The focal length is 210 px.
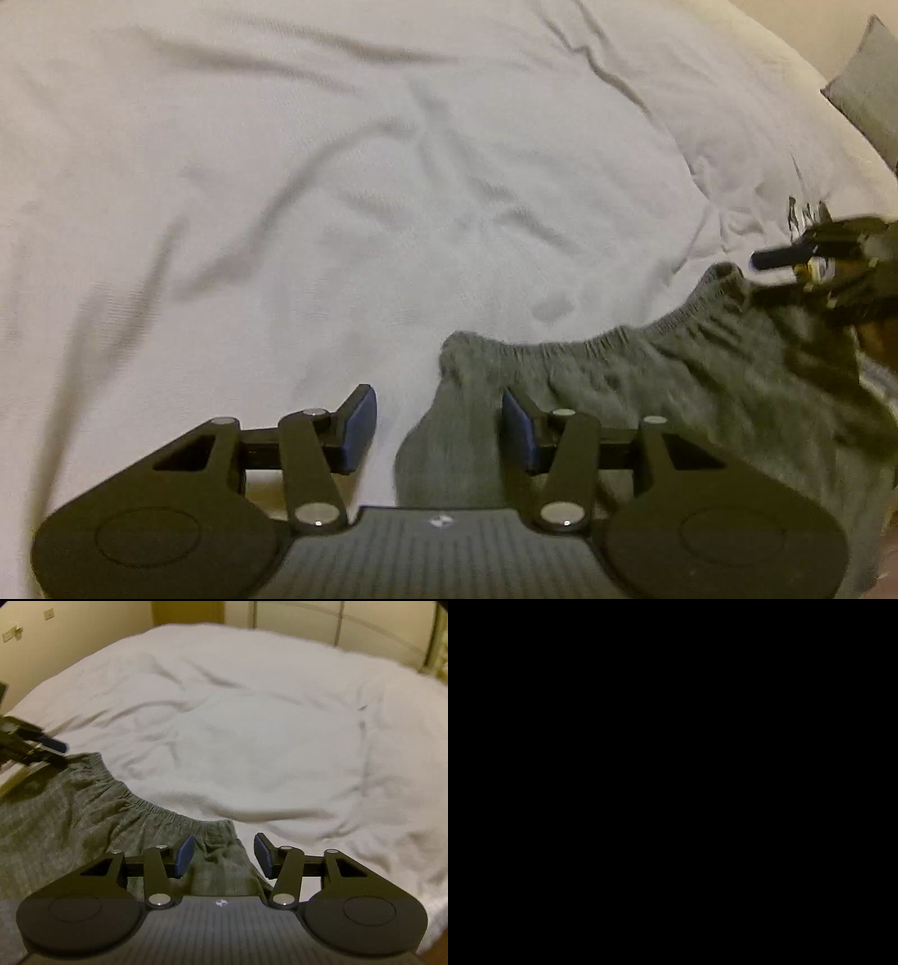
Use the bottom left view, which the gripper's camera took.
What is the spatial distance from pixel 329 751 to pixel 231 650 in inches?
15.76

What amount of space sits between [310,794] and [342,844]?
6.4cm

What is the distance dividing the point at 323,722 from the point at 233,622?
1.69m

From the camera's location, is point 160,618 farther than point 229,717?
Yes

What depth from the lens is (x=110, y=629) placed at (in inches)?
47.77

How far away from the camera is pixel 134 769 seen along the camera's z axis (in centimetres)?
24.3

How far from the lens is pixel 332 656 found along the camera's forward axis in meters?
0.50

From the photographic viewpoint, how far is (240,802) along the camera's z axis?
20.8 centimetres

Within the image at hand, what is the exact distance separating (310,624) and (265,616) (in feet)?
1.24

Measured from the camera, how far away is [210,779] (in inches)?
8.95

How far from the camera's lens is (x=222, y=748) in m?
0.25

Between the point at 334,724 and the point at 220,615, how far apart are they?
1742 mm

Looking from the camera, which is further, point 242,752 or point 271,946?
point 242,752

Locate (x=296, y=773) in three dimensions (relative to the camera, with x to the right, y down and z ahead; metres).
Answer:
(0.085, -0.019, 0.228)

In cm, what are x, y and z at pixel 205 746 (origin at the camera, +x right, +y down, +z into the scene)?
(-2.2, -5.4, 25.8)

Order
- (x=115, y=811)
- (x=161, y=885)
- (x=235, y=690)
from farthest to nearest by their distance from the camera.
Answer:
(x=235, y=690) > (x=115, y=811) > (x=161, y=885)

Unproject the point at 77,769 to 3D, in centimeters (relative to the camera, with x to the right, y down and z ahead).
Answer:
(-17.1, -2.4, 20.2)

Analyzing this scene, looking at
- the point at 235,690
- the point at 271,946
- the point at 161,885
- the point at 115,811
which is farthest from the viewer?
the point at 235,690

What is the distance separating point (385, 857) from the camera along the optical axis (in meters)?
0.15

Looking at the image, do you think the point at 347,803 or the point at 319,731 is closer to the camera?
the point at 347,803

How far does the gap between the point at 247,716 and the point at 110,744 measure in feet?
0.69

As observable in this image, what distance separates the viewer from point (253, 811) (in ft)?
0.65

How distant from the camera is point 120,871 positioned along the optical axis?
0.07m
